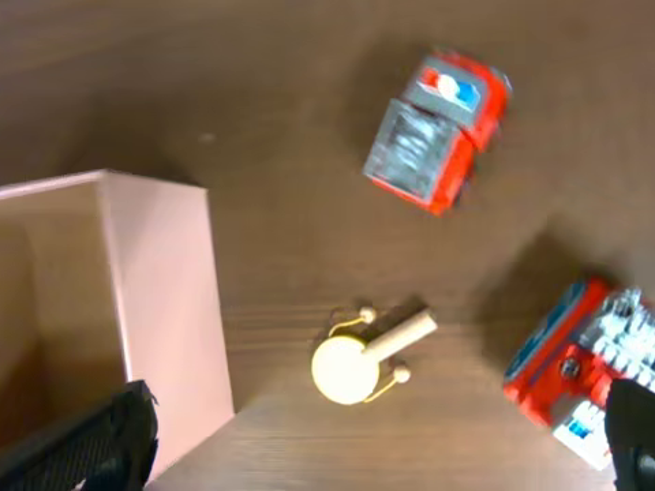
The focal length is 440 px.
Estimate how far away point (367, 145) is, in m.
0.323
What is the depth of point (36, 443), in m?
0.066
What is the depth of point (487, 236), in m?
0.306
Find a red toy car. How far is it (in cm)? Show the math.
Location: (441, 123)
Endpoints: (401, 195), (473, 60)
Apparent size = √((473 − 401)² + (195 − 60)²) = 153 px
Actual size ≈ 8.8 cm
Depth = focal length × actual size / apparent size = 440 × 8.8 / 153 = 25.3 cm
